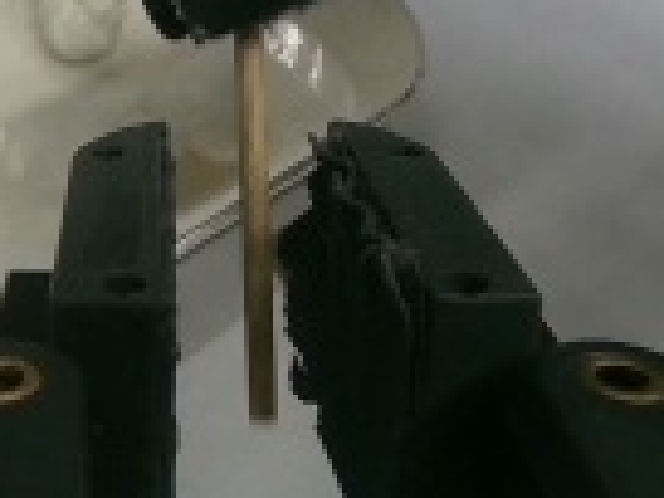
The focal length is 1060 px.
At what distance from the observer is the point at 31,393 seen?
2.65 inches

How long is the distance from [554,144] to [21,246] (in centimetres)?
12.1

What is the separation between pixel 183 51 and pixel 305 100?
0.089 ft

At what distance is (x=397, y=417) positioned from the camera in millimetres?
76

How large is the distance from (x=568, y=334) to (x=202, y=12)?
0.126 metres

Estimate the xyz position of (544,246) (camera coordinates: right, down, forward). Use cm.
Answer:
(4.0, -0.1, 21.8)

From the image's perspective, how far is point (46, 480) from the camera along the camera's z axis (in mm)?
60

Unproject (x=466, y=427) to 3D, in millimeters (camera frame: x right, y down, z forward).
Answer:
(9, 12, 76)

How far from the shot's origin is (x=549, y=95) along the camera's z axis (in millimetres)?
250

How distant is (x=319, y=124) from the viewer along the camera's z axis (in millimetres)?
217

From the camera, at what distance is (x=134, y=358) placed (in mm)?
73

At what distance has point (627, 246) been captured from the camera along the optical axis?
0.739ft

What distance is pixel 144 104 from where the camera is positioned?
20.3 cm

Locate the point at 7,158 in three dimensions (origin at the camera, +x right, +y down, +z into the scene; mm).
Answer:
(-58, -16, 183)

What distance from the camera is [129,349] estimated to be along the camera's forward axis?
7.2cm

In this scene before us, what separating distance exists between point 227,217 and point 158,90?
0.138ft
